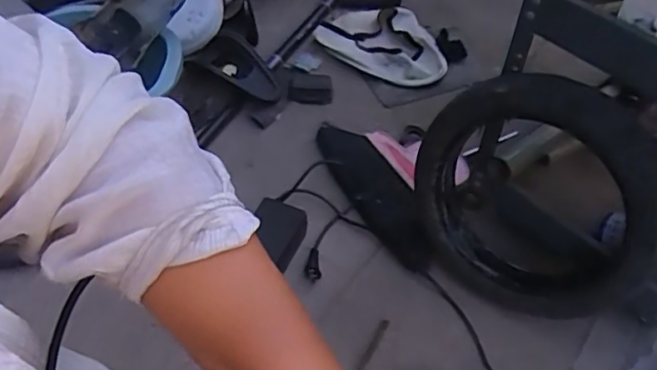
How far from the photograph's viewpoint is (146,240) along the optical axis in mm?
283

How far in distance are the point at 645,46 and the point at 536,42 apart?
14.0 centimetres

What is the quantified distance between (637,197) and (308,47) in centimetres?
81.6

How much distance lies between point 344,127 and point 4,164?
0.91 metres

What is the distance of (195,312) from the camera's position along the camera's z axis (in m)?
0.28

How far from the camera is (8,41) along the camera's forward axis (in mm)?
271

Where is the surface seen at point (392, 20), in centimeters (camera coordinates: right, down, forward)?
(14.8, -38.0, 136.1)

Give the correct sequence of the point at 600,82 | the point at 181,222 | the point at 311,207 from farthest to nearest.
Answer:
the point at 311,207
the point at 600,82
the point at 181,222

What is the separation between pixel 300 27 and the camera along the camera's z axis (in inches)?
52.87

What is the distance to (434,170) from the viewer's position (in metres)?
0.85

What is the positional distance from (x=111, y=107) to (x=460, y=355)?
2.174 feet

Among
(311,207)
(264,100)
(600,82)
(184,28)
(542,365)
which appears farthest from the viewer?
(184,28)

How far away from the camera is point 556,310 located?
0.82m

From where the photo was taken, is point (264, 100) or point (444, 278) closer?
point (444, 278)

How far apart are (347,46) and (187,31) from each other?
34.8 cm

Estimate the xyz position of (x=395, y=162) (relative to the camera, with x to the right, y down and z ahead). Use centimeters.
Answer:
(12.1, -4.0, 104.7)

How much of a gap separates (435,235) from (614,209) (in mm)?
266

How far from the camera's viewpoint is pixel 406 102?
1.24 metres

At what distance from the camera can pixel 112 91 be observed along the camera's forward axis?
1.004ft

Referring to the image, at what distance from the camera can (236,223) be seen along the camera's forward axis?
0.969 feet

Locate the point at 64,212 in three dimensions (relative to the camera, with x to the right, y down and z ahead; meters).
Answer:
(-0.130, 0.013, 0.287)

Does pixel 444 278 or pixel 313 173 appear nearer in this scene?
pixel 444 278

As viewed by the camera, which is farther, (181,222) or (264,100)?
(264,100)
